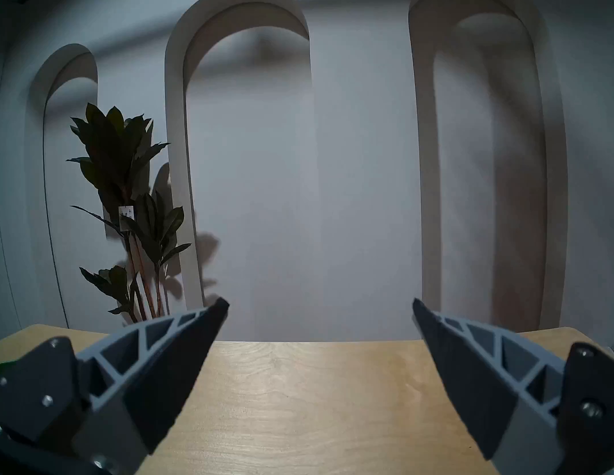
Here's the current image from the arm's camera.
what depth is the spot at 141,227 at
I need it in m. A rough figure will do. roughly 1.4 m
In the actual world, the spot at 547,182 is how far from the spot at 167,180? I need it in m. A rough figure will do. roughly 2.1 m
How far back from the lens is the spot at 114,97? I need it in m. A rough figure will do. roughly 1.5 m
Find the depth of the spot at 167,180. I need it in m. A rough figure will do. roughly 1.5 m
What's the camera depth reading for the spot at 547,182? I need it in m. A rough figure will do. roughly 1.3 m
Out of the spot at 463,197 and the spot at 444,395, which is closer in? the spot at 444,395
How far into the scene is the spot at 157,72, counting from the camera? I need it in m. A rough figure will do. roughly 1.4 m
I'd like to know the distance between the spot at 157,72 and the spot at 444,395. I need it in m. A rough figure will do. roughly 1.8 m
